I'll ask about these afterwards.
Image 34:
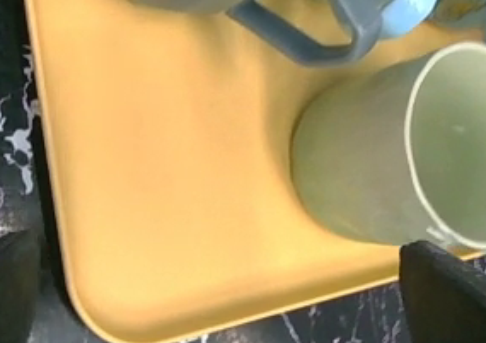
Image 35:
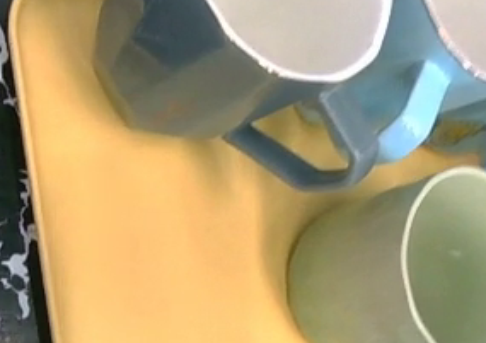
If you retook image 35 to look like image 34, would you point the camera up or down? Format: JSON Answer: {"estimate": "down"}
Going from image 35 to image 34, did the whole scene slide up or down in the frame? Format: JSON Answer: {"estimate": "up"}
